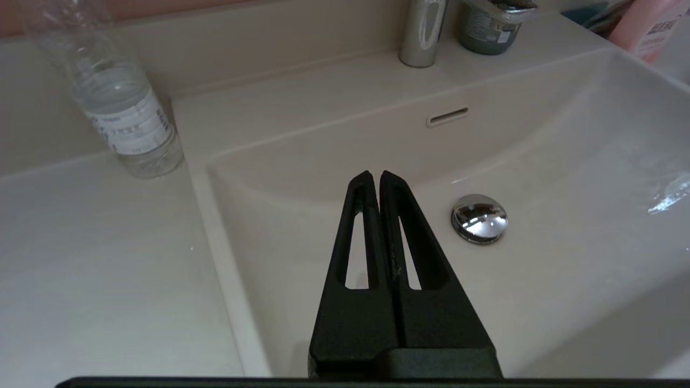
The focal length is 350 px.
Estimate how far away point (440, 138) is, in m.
0.45
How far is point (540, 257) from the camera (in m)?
0.40
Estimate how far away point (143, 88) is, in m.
0.34
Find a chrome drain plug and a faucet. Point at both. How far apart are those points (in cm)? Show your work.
Chrome drain plug: pixel (477, 217), depth ≈ 43.0 cm
Faucet: pixel (422, 18), depth ≈ 39.6 cm
Difference in the image plane ≈ 24.3 cm
Depth difference = 43.0 - 39.6 = 3.4 cm
Straight-line distance = √(difference in the image plane² + depth difference²) = √(24.3² + 3.4²) = 24.5 cm
